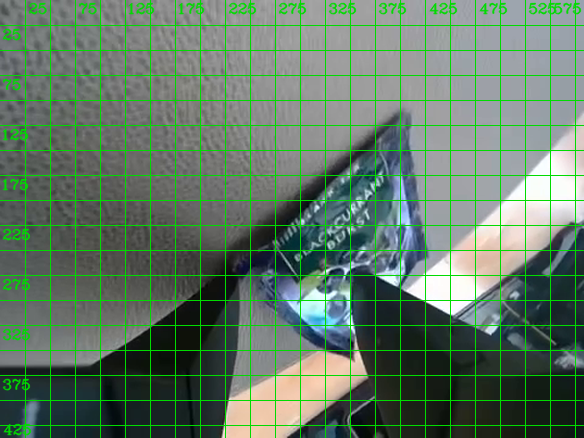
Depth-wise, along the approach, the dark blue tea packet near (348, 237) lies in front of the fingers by 1.3 centimetres.
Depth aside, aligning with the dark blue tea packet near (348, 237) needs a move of 1.6 centimetres to the right and 1.1 centimetres up.
